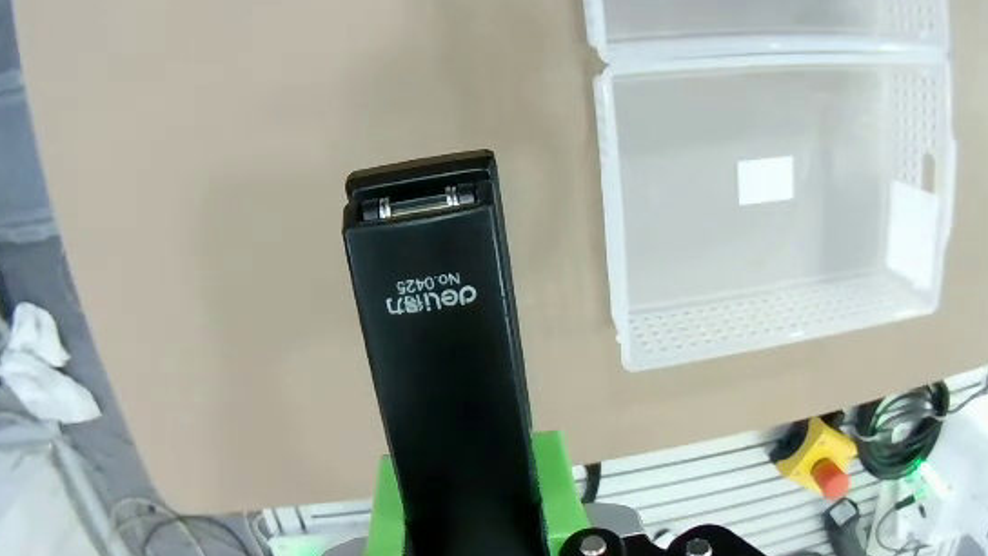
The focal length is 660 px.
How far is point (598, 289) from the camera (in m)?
0.514
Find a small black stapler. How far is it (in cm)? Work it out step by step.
Location: (442, 397)
Endpoints: (384, 423), (530, 403)
Span in pixels = √((530 - 384)² + (423 - 403)²) = 147 px
Actual span ≈ 2.7 cm
Depth = focal length × actual span / span in pixels = 660 × 2.7 / 147 = 12.1 cm
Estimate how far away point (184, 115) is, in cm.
45.2
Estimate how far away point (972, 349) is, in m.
0.554
